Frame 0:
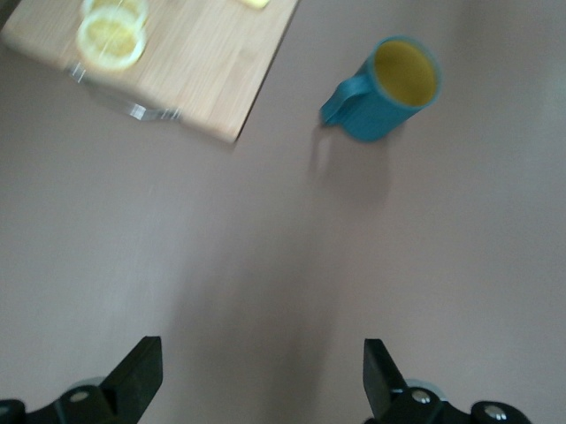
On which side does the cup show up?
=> right
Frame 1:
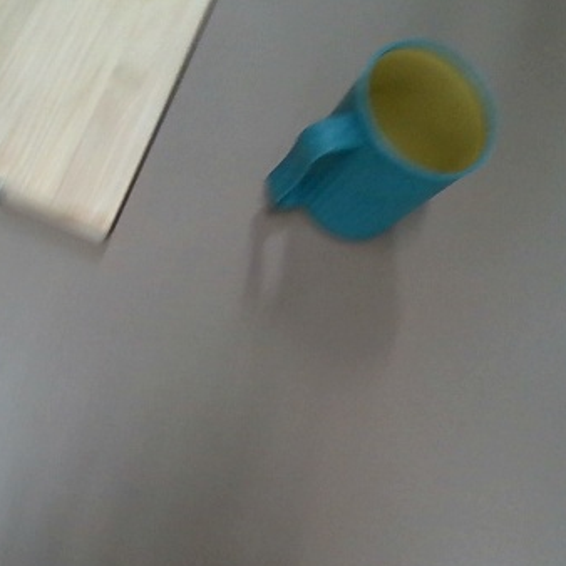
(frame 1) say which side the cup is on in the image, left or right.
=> right
